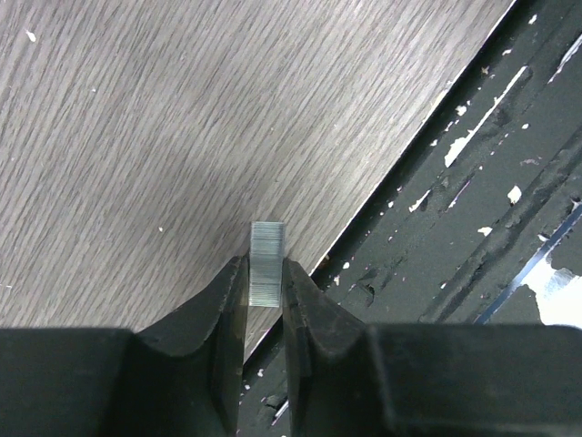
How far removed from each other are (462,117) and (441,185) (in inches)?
0.97

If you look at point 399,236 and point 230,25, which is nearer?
point 230,25

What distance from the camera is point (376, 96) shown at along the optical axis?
0.138 meters

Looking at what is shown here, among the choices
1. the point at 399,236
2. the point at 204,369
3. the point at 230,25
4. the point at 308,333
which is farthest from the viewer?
the point at 399,236

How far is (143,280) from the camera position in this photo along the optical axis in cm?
15.1

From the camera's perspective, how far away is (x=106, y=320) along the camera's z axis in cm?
15.5

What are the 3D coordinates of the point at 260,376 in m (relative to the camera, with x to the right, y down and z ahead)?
(-0.013, 0.066, 0.164)

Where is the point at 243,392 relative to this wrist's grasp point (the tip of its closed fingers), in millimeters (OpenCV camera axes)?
(-10, 56, 17)

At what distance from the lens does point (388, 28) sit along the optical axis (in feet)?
0.435

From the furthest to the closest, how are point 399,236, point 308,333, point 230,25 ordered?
point 399,236, point 230,25, point 308,333

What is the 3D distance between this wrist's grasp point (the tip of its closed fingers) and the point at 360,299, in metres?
0.041

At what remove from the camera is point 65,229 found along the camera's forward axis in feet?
0.473

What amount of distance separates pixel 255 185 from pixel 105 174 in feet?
0.181

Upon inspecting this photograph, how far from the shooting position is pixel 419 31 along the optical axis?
13.3cm

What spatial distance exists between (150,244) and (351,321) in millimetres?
91

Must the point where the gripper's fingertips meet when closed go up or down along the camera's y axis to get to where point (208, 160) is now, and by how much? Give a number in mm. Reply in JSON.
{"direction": "up", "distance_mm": 40}

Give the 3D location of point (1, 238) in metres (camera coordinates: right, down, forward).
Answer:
(-0.111, 0.008, 0.144)

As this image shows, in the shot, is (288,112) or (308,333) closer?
(308,333)

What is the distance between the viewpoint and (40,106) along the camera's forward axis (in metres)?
0.133

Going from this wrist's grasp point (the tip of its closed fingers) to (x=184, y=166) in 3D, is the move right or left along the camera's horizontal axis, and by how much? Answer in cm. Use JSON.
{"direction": "left", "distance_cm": 2.8}

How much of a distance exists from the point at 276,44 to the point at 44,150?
91 millimetres

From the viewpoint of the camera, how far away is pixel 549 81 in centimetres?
13.9

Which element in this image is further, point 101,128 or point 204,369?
point 101,128

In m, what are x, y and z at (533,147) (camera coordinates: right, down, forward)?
(0.087, -0.025, 0.145)

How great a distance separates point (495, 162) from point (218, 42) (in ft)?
0.349

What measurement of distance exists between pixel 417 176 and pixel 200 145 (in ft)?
0.261

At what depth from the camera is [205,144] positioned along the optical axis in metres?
0.139
